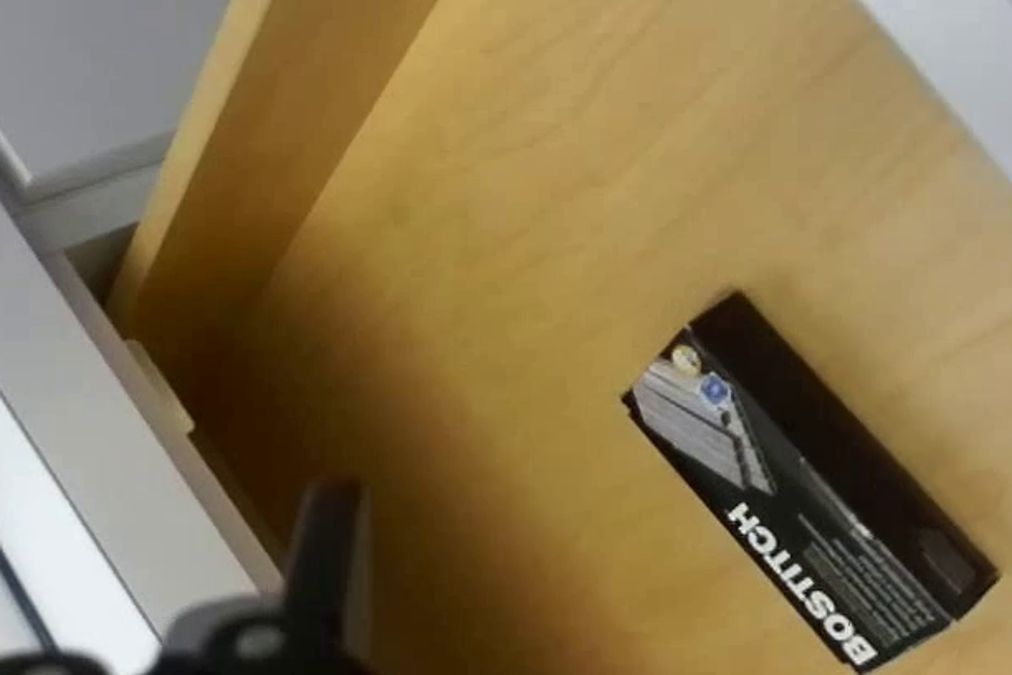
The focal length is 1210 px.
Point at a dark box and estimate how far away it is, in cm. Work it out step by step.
Pixel: (845, 535)
Edge pixels: (668, 346), (935, 633)
Span in pixels = sqrt((935 - 668)^2 + (633 - 346)^2) = 392 px
True span: about 11.1 cm
Distance from the camera = focal length * true span / span in pixels = 1210 * 11.1 / 392 = 34.3 cm
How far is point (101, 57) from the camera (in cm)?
48.9
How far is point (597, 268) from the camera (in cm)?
39.2
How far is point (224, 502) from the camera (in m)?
0.430
